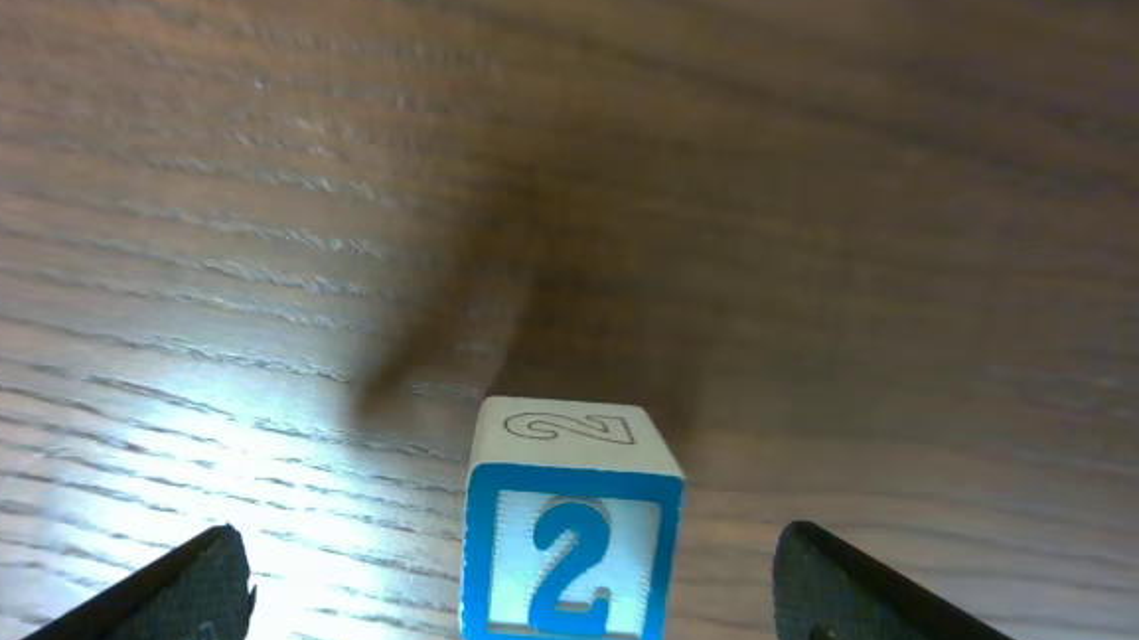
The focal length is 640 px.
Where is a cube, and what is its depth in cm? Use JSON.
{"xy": [575, 477], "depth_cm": 8.8}
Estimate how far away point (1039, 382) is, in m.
0.115
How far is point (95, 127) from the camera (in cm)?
11.1
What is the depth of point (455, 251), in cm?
11.3
